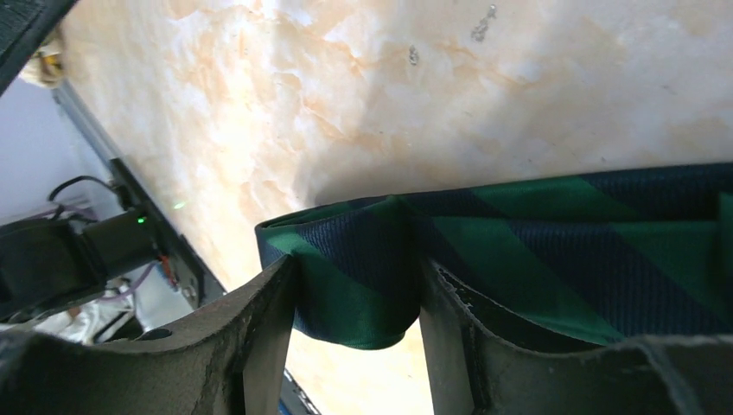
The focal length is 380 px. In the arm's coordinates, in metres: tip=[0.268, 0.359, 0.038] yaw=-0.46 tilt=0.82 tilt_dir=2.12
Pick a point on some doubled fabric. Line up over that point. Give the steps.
Doubled fabric: pixel (594, 250)
Spot straight below the gripper: (356, 261)
Error right in the picture ≈ 0.076 m
Error up in the picture ≈ 0.034 m
Picture right, in the arm's axes = (cos(yaw), sin(yaw)) = (cos(-0.46), sin(-0.46)) = (0.896, -0.444)
Picture up, in the arm's axes = (-sin(yaw), cos(yaw)) = (0.444, 0.896)
Move = error right · picture right + error up · picture up = 0.076 · (0.896, -0.444) + 0.034 · (0.444, 0.896) = (0.083, -0.003) m
Goal = tip + move = (0.268, 0.359) + (0.083, -0.003) = (0.351, 0.356) m
Distance to move = √(0.083² + (-0.003)²) = 0.083 m
Lined up before the move (within 0.02 m)? 0.083 ≥ 0.02, so no
